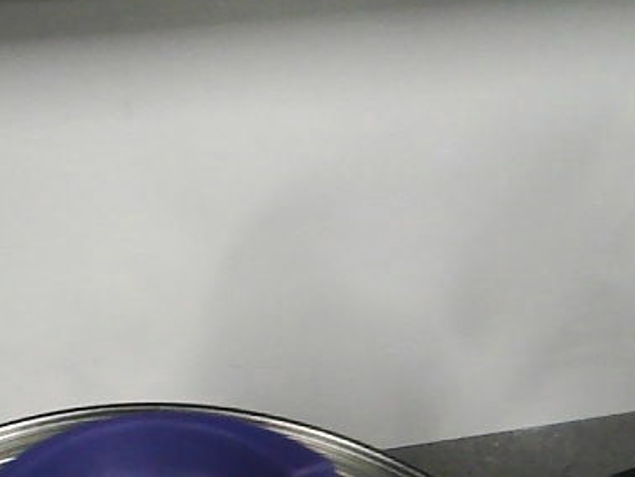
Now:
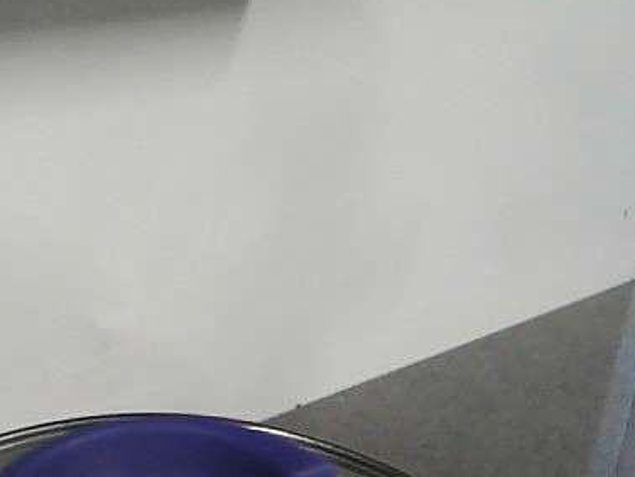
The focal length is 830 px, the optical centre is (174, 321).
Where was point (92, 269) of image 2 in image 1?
[616, 232]
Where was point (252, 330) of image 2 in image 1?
out of view
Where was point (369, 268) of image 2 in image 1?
out of view
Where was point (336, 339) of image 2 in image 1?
out of view
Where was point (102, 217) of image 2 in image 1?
out of view
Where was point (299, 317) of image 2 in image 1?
out of view
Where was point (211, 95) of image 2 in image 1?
out of view
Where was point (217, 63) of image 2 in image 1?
out of view
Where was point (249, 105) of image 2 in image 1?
out of view
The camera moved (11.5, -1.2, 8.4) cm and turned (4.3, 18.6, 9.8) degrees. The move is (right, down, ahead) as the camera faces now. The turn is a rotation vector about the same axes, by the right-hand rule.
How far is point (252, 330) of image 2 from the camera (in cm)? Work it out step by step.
Match in image 1: out of view, so can't triangulate
Estimated depth ≈ 49.9 cm
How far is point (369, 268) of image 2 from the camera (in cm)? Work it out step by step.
Match in image 1: out of view, so can't triangulate
Estimated depth ≈ 52.9 cm
